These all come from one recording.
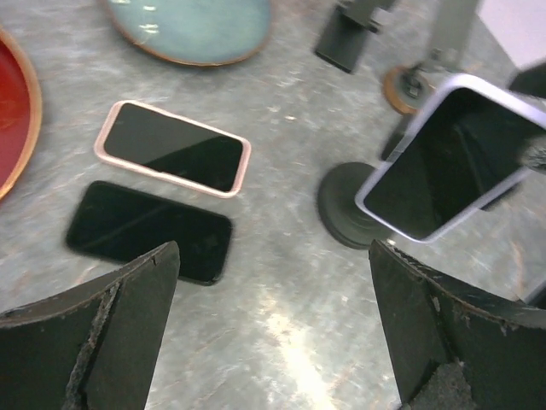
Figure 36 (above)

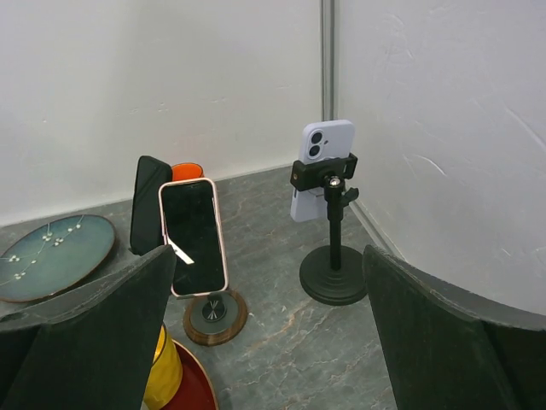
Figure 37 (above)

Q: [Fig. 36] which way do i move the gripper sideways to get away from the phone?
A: Right
